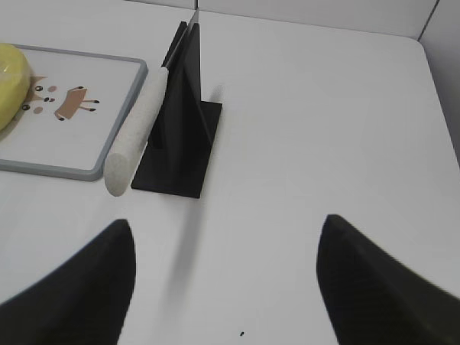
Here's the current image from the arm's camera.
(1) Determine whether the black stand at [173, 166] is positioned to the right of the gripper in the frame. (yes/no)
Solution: no
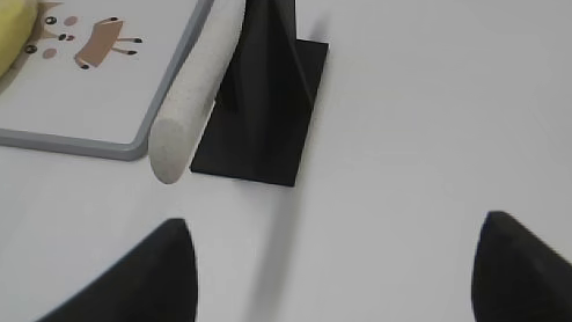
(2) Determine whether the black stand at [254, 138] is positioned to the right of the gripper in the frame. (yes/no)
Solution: no
